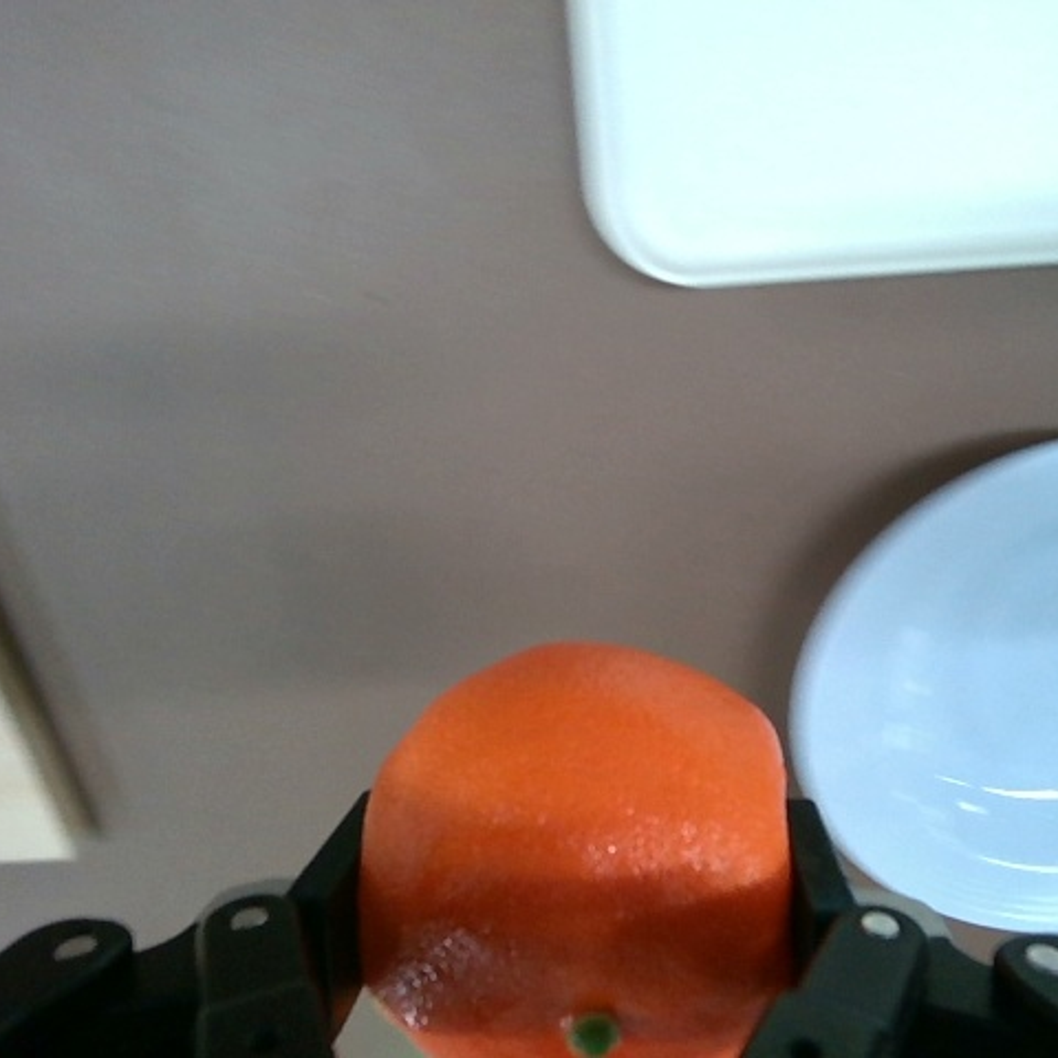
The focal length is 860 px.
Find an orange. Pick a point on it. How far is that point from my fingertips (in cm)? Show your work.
Where the fingertips would meet: pixel (588, 861), depth ≈ 16.4 cm
Orange: pixel (578, 858), depth ≈ 11.6 cm
Forward = object depth - fingertip depth = 11.6 - 16.4 = -4.8 cm
Right of the fingertips ≈ 0.2 cm
Down from the fingertips ≈ -1.9 cm
Distance = sqrt(forward^2 + right^2 + down^2) = sqrt((-4.8)^2 + 0.2^2 + (-1.9)^2) = 5.2 cm
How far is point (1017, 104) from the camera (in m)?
0.269
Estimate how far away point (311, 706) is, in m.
0.377
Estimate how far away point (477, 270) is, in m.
0.301
